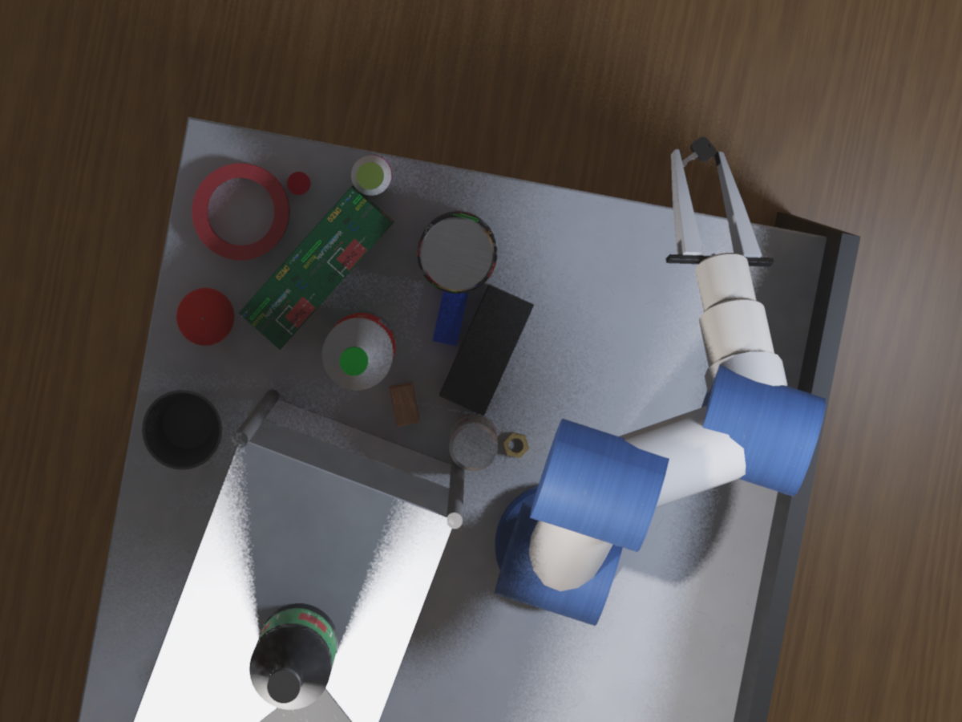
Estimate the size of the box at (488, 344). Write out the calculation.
Real span ~ 13.5 cm
Endpoints: (461, 405), (511, 294)
Span in pixels = sqrt((511 - 461)**2 + (405 - 294)**2) = 122 px
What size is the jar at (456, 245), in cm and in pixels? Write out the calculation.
Real span ~ 9.0 cm
Endpoints: (456, 211), (456, 293)
Span in pixels = 293 - 211 = 82 px
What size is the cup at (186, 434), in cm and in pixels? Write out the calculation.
Real span ~ 8.7 cm
Endpoints: (153, 401), (209, 457)
Span in pixels = sqrt((209 - 153)**2 + (457 - 401)**2) = 79 px
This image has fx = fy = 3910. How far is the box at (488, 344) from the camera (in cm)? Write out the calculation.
Depth = focal length * real span / span in pixels = 3910 * 13.5 / 122 = 432.7 cm
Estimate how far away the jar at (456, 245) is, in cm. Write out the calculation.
Depth = focal length * real span / span in pixels = 3910 * 9.0 / 82 = 429.1 cm
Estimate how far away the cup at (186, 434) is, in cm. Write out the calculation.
Depth = focal length * real span / span in pixels = 3910 * 8.7 / 79 = 430.6 cm
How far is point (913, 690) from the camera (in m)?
5.169
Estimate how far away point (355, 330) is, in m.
4.170
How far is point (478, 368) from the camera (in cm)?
434.2
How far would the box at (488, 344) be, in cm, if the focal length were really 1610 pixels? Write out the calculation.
Depth = focal length * real span / span in pixels = 1610 * 13.5 / 122 = 178.2 cm
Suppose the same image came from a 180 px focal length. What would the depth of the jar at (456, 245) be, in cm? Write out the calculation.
Depth = focal length * real span / span in pixels = 180 * 9.0 / 82 = 19.8 cm
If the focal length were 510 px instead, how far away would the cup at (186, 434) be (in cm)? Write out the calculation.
Depth = focal length * real span / span in pixels = 510 * 8.7 / 79 = 56.2 cm
